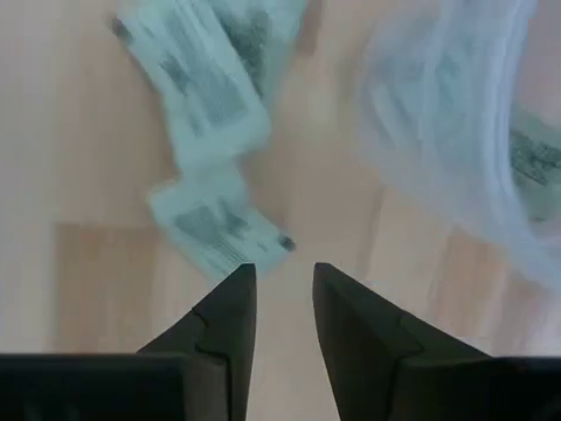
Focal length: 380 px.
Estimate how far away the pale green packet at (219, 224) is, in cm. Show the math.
Actual span ≈ 3.4 cm
Endpoints: (184, 252), (249, 202)
Span in the image = sqrt((249 - 184)^2 + (252 - 202)^2) = 82 px
Distance = focal length * actual span / span in the image = 380 * 3.4 / 82 = 15.8 cm
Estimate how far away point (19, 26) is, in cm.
12.4
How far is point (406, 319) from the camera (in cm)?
7.1
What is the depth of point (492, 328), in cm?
21.0
